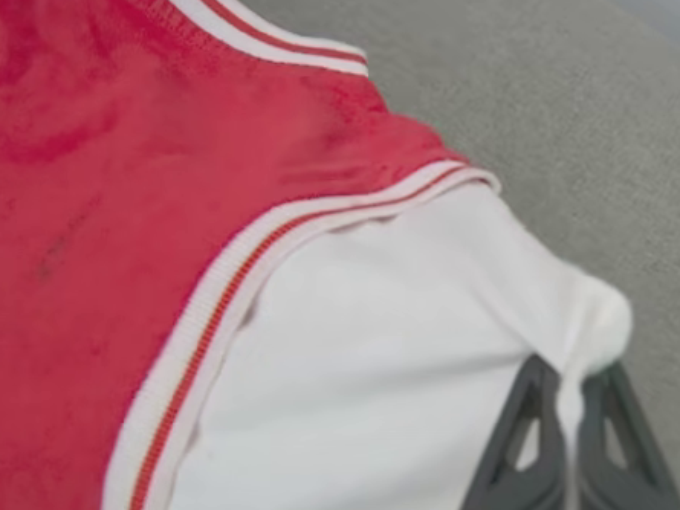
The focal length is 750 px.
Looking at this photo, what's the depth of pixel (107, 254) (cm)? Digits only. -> 25.8
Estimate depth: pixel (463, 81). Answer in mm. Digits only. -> 336
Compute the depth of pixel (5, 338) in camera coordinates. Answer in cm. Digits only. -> 25.5
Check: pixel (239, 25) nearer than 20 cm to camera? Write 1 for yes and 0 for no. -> 0
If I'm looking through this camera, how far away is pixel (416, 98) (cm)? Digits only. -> 32.9
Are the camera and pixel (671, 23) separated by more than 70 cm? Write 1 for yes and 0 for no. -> 0
